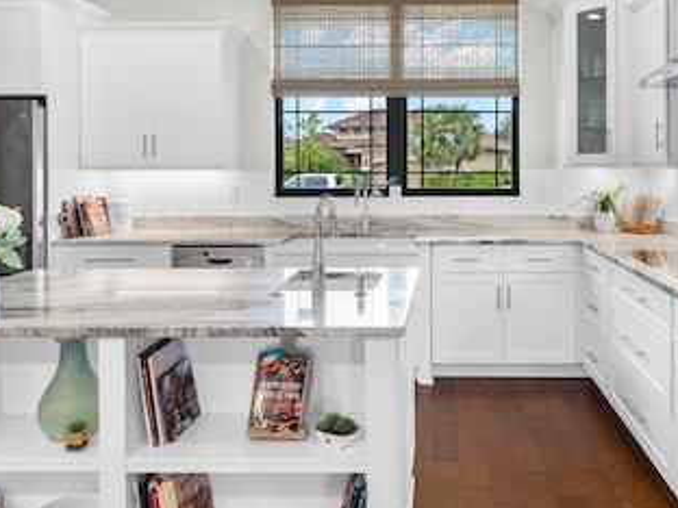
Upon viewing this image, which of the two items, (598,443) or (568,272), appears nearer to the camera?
(598,443)

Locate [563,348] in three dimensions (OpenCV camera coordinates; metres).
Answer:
(1.35, 0.56, 4.24)

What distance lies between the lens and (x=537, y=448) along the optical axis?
3.33 metres

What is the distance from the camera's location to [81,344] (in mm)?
2310

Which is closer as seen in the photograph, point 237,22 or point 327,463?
point 327,463

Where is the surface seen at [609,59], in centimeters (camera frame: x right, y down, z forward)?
(159, -114, 396)

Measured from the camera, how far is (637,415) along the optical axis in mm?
3119

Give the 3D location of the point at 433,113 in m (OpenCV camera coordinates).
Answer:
(0.67, -0.98, 4.90)

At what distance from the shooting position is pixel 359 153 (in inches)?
198

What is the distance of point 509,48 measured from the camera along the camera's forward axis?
464 cm

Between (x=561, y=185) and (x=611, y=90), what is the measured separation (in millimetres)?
949

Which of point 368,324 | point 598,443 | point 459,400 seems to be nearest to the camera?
point 368,324

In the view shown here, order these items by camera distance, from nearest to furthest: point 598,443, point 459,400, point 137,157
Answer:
point 598,443 → point 459,400 → point 137,157

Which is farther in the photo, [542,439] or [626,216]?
[626,216]

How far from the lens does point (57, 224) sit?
4.59 m

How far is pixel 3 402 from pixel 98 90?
2.74 meters

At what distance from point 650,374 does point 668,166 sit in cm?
121

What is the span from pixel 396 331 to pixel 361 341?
0.36 meters

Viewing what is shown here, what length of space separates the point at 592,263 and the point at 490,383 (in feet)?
3.16

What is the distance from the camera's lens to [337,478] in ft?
7.65

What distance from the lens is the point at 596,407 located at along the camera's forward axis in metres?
3.83

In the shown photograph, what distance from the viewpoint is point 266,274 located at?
2.87 metres

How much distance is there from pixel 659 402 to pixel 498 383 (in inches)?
62.8
